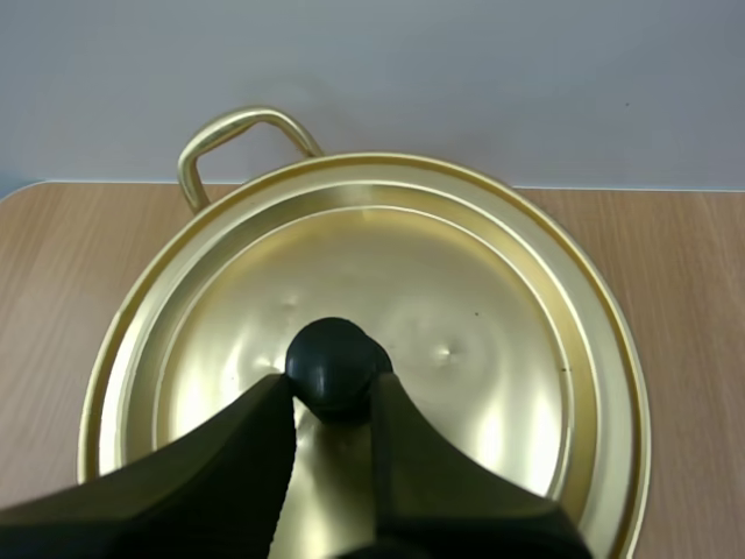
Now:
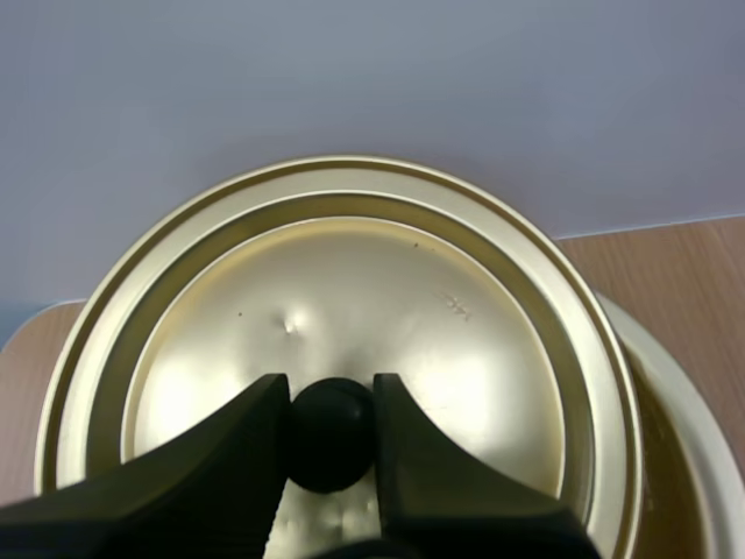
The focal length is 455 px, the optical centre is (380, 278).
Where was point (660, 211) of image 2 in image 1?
[659, 174]
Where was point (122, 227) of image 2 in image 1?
[131, 99]
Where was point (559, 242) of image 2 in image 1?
[558, 193]
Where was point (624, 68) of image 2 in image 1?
out of view
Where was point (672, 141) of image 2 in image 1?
[687, 93]
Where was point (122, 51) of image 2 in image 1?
out of view
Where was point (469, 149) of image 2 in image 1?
[495, 66]
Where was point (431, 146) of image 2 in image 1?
[459, 54]
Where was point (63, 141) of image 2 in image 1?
out of view
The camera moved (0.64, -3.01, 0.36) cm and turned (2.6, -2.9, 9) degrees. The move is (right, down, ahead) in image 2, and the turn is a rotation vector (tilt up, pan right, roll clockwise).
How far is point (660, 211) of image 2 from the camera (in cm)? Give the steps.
In image 1: (659, 174)
Lens distortion: small
Without the rotation = (659, 174) rotated by (-2.6, 2.9, -9) degrees = (669, 148)
Shift in y = 148 − 211 = -63 px
Pixels from centre = 148 − 278 = -130 px
Depth = (focal length × move down − pixels from centre × move ahead) / shift = (455 × (-3.01) − (-130) × 0.36) / (-63) = (-1369.55 − (-46.8)) / (-63) = -1322.75 / (-63) = 21.0 cm
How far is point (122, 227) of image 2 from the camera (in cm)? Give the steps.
In image 1: (131, 99)
Lens distortion: small
Without the rotation = (131, 99) rotated by (-2.6, 2.9, -9) degrees = (141, 164)
Shift in y = 164 − 227 = -63 px
Pixels from centre = 164 − 278 = -114 px
Depth = (focal length × move down − pixels from centre × move ahead) / shift = (455 × (-3.01) − (-114) × 0.36) / (-63) = (-1369.55 − (-41.04)) / (-63) = -1328.51 / (-63) = 21.1 cm
